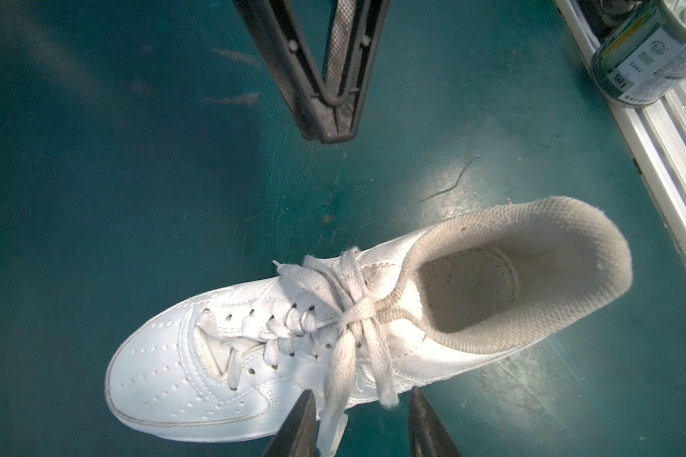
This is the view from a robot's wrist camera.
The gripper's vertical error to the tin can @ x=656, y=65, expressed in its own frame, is 4.6 inches up.
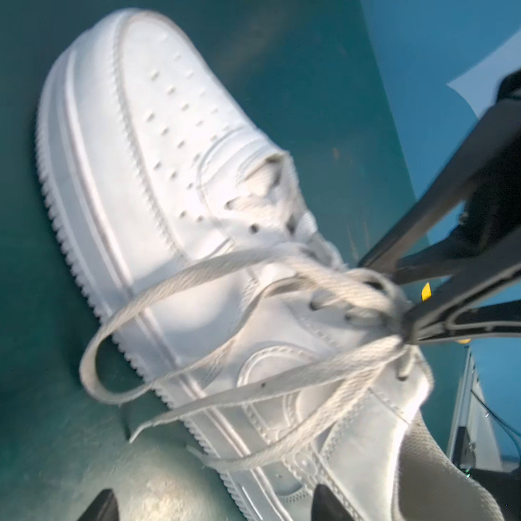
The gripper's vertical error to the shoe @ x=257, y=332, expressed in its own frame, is 0.8 inches up.
